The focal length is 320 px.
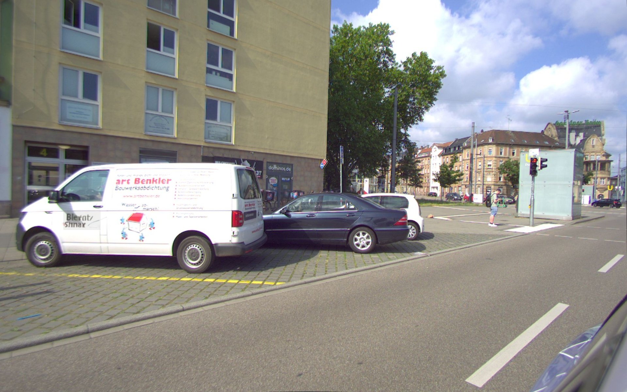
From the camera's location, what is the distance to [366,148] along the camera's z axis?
107 ft

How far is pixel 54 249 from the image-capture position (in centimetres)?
566

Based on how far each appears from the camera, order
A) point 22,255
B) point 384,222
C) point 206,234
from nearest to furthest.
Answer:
point 206,234
point 22,255
point 384,222

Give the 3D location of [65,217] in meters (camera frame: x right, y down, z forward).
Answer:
(-4.22, 0.41, 5.62)

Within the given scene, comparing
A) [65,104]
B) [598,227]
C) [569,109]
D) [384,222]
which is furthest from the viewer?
[569,109]

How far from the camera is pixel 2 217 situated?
5759 millimetres

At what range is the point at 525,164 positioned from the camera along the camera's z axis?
2091cm

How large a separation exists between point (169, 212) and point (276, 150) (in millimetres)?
13780

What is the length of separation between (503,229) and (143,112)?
1633cm

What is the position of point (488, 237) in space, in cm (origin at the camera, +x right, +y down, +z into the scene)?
(603, 146, 1091)

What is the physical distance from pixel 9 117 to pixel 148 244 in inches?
415

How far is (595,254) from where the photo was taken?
808 cm

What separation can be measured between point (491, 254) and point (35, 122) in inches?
619

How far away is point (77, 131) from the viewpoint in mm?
12844

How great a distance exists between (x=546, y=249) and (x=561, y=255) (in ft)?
3.11

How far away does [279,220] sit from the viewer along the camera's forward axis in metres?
7.96

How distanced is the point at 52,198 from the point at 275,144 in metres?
13.6

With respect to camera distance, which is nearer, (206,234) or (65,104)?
(206,234)

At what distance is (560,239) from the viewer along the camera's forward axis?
35.5ft

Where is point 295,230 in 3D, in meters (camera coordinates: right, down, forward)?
(-0.35, 0.90, 7.94)

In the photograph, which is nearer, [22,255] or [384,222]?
[22,255]

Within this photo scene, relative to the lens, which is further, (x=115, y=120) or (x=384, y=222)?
(x=115, y=120)

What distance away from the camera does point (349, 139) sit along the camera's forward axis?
30081 millimetres
